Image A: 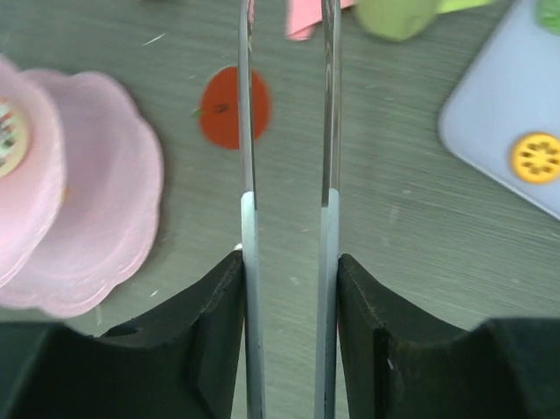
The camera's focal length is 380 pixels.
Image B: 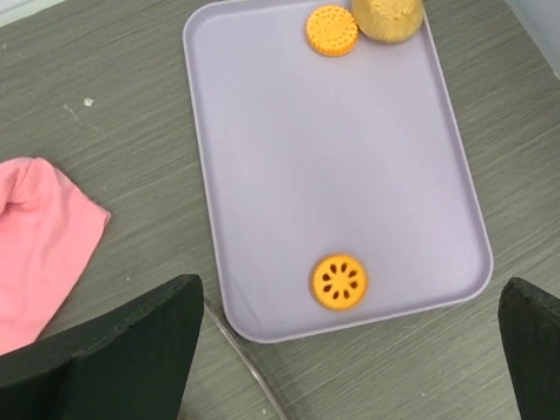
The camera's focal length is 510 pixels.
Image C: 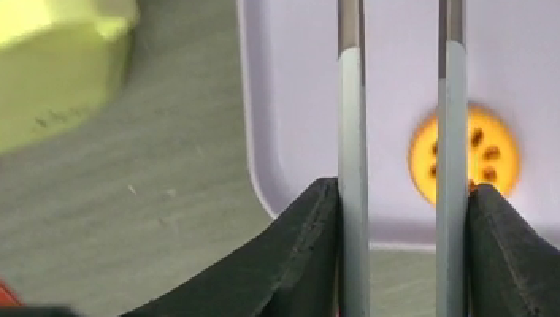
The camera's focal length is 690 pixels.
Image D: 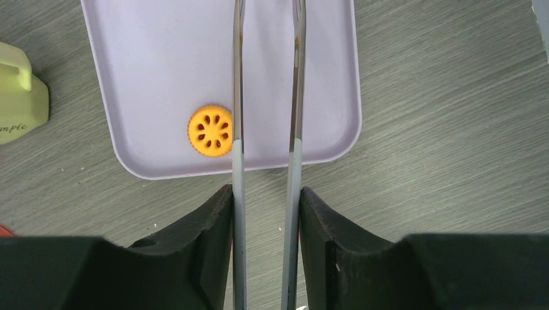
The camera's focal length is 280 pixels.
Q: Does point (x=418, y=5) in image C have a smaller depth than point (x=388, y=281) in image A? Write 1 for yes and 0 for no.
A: 1
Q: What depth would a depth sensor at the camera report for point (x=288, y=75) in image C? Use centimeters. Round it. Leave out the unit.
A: 30
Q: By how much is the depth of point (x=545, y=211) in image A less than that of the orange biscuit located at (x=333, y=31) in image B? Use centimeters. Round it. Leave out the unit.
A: 14
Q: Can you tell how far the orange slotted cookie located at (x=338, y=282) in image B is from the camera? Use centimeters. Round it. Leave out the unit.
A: 41
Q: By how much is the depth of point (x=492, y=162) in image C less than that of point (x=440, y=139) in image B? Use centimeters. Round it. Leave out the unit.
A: 17
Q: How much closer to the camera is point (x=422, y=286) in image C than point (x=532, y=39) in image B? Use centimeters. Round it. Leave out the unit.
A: 16
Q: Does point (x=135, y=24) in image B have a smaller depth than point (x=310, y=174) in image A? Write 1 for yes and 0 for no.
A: 0
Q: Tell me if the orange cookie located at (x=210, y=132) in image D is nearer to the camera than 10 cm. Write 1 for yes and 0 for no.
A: 0
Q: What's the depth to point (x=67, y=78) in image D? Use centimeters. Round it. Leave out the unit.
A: 26
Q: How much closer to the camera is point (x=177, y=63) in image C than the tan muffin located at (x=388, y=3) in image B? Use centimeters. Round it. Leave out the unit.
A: 11
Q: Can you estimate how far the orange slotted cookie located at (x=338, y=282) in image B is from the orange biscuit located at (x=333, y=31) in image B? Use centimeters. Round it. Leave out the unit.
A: 23
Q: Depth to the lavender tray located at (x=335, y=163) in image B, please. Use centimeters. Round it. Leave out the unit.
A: 44
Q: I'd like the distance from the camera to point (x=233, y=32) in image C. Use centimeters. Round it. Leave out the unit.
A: 31
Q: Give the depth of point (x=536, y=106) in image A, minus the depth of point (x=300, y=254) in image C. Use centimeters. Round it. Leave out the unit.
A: 23
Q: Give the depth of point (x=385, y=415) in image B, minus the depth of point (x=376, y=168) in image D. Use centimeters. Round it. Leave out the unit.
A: 14
